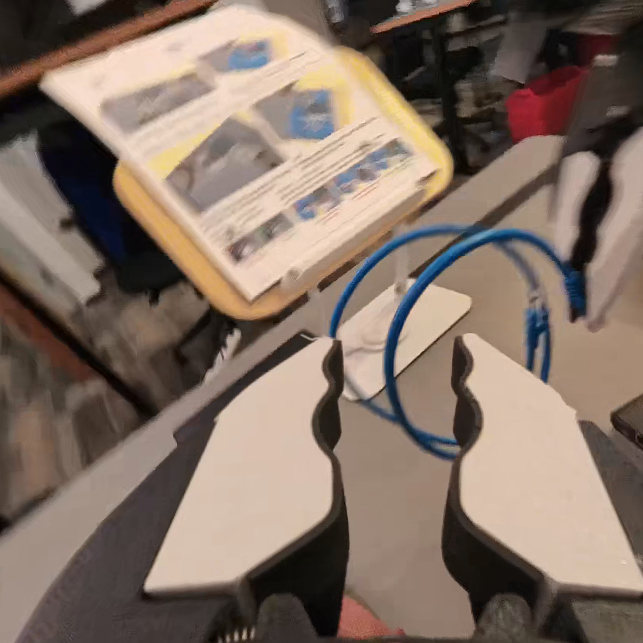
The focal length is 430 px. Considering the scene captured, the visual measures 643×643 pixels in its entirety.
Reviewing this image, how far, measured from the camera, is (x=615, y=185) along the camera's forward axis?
239mm

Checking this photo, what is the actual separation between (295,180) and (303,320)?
0.28 m

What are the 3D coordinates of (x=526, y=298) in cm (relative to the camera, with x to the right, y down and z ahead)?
(27.4, -3.0, 54.2)

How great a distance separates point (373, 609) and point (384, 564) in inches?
1.46

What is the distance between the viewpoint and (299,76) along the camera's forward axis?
1.895 ft

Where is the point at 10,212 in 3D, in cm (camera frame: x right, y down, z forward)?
(-209.1, -70.7, 355.4)

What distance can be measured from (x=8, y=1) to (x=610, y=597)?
201.6 cm

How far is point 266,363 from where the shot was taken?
0.71 meters

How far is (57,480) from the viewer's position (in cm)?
206.7

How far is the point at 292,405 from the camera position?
0.10 meters

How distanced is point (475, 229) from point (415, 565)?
20.38 inches

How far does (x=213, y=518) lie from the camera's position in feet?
0.24

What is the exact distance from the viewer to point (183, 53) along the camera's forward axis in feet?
2.05

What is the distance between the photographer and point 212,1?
1.61 meters

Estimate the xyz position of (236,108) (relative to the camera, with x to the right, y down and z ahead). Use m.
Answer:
(-0.089, -0.239, 0.556)

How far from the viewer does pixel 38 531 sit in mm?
637
